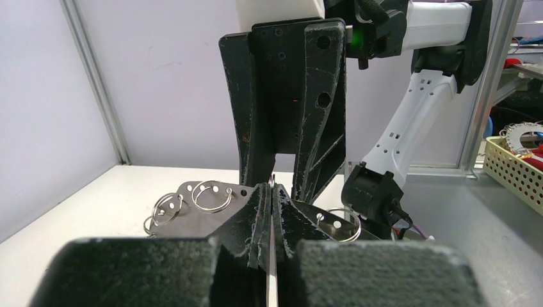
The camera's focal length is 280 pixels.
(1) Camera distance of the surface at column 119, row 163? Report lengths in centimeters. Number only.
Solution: 92
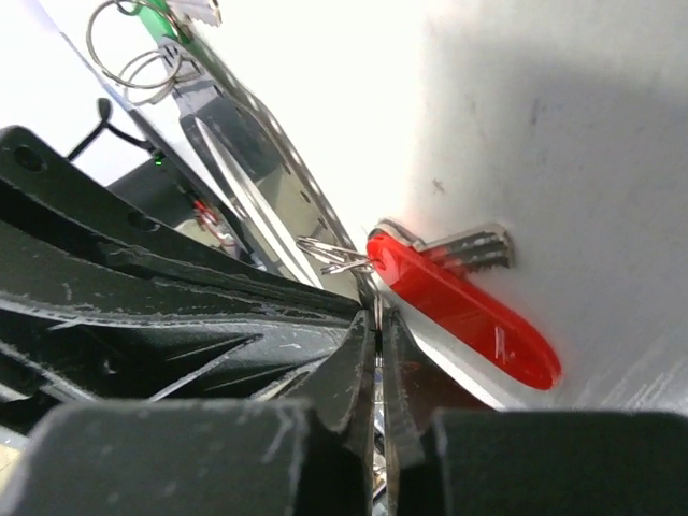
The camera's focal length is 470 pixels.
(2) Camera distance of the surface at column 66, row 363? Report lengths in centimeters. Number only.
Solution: 14
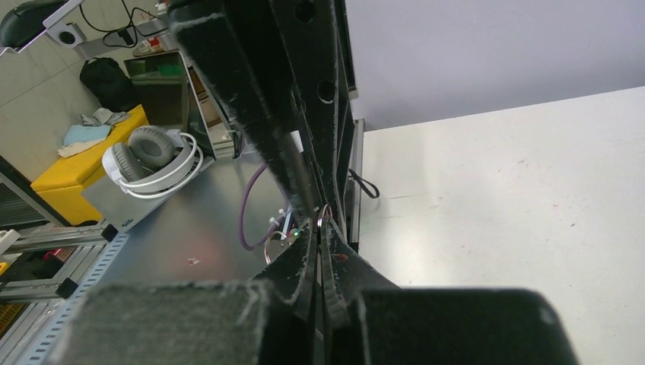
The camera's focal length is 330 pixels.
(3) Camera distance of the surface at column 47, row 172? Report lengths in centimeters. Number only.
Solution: 210
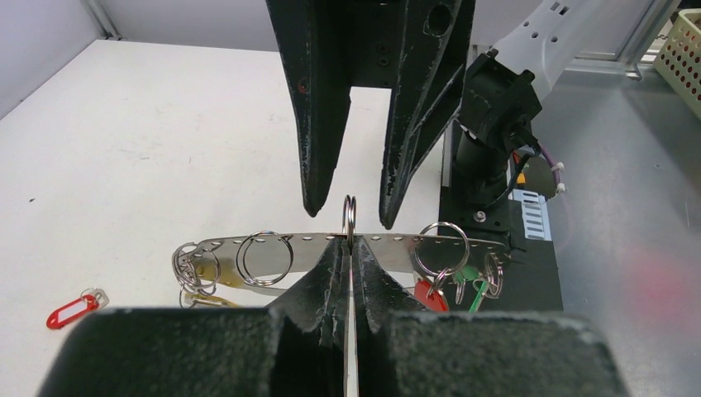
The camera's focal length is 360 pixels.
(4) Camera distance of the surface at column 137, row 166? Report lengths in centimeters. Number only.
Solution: 49
